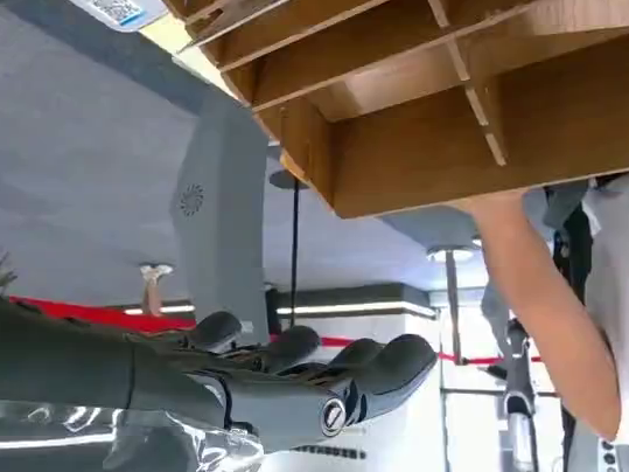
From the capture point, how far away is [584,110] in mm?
240

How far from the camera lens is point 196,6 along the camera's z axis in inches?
8.37

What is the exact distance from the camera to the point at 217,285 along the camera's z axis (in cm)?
127.8

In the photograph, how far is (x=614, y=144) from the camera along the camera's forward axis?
230 mm

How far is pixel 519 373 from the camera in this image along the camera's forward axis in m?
1.914

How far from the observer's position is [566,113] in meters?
0.243

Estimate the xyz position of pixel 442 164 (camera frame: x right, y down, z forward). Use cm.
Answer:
(6.7, -3.8, 26.9)

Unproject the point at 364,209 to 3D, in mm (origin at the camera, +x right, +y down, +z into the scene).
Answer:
(28, -15, 289)

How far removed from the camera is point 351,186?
297 mm

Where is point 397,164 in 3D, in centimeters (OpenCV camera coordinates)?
(4.5, -4.0, 28.3)

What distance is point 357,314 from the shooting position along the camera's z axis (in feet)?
18.907

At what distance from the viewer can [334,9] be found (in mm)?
199
